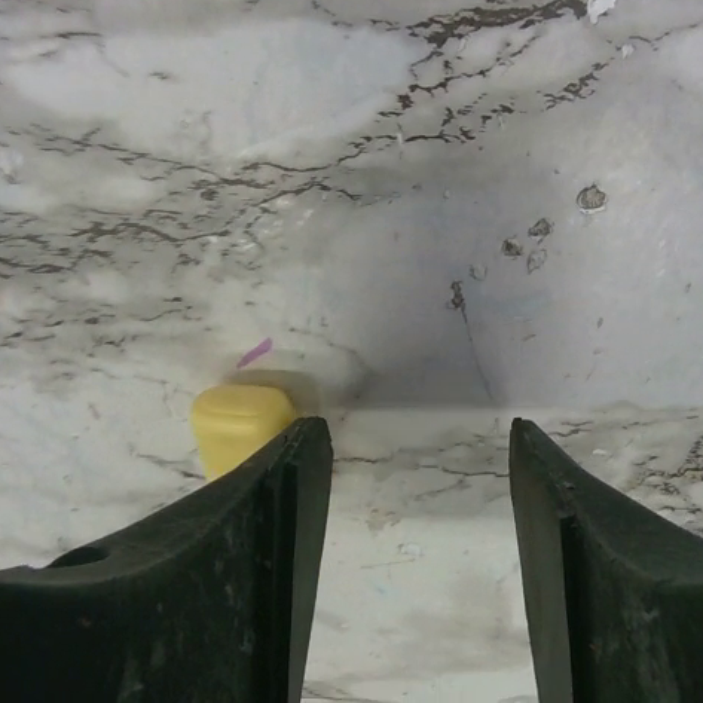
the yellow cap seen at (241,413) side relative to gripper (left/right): left
